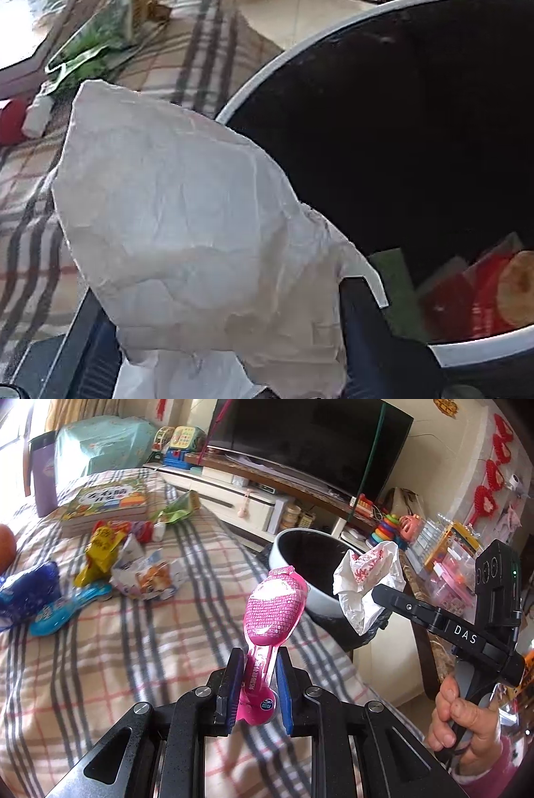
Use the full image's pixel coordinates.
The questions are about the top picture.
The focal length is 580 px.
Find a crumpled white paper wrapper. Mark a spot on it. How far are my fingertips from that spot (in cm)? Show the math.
Where the fingertips would meet: at (228, 300), depth ~ 12.9 cm
Crumpled white paper wrapper: at (203, 238), depth ~ 10.1 cm
Ahead = object depth - fingertip depth = 10.1 - 12.9 = -2.8 cm
Right of the fingertips ~ -0.5 cm
Down from the fingertips ~ -1.9 cm
Straight-line distance = sqrt(ahead**2 + right**2 + down**2) = sqrt((-2.8)**2 + (-0.5)**2 + (-1.9)**2) = 3.4 cm
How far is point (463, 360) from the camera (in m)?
0.13
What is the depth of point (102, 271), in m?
0.10
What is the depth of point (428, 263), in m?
0.33
